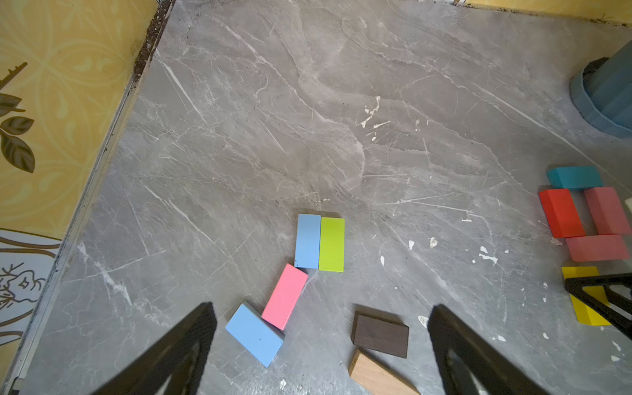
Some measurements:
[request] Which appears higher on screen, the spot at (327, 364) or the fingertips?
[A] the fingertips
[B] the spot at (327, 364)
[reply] A
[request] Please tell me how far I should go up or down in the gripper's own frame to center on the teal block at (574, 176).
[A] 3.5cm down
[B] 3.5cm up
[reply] A
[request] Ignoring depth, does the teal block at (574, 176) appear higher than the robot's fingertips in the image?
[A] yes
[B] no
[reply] A
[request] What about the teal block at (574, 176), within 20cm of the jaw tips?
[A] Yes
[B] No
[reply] B
